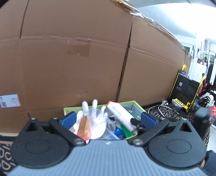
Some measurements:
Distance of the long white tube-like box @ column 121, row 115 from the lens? 10.8 inches
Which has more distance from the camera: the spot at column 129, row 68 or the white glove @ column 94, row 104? The spot at column 129, row 68
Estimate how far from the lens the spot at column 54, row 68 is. 9.4 inches
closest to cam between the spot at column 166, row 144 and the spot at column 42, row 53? The spot at column 166, row 144
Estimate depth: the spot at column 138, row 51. 14.2 inches
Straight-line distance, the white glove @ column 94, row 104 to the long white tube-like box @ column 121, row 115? 3.8 inches
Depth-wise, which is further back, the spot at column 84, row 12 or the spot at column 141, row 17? The spot at column 141, row 17
